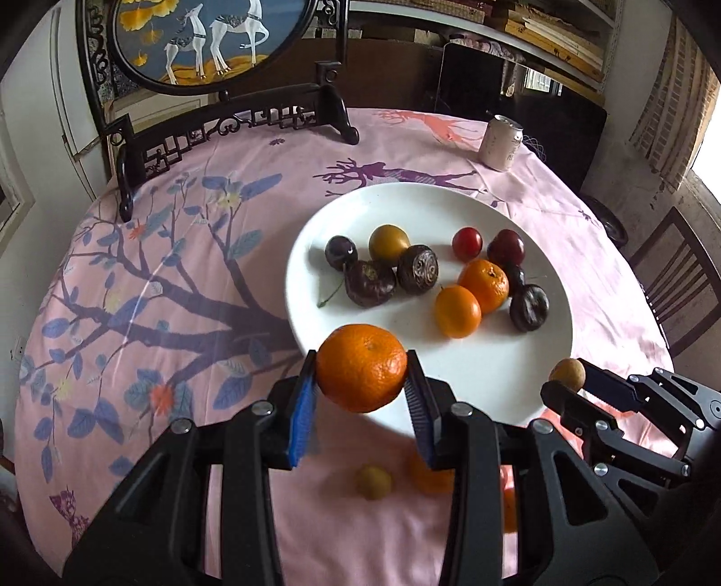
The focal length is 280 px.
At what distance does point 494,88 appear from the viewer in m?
1.830

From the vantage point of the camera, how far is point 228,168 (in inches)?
13.41

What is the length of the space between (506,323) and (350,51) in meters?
1.067

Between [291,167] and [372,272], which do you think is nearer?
[372,272]

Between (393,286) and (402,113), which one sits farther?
(402,113)

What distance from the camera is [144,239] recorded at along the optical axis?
25.9 centimetres

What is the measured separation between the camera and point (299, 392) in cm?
8.8

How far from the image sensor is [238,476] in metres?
0.049

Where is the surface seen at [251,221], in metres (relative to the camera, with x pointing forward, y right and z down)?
(0.277, -0.117, -0.069)

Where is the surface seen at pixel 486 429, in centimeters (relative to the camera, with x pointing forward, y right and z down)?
(6.6, 3.6, 4.2)

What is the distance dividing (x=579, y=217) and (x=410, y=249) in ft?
1.188

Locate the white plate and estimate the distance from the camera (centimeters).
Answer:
[487,360], 20.3 centimeters

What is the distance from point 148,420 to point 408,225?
0.988 feet

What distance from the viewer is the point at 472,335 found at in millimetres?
216

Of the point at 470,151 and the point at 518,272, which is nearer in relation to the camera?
the point at 518,272

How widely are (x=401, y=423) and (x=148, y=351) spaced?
21.3 cm

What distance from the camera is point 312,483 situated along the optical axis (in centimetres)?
14.6

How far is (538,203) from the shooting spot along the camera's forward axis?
0.342 meters

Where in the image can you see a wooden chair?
(676, 288)
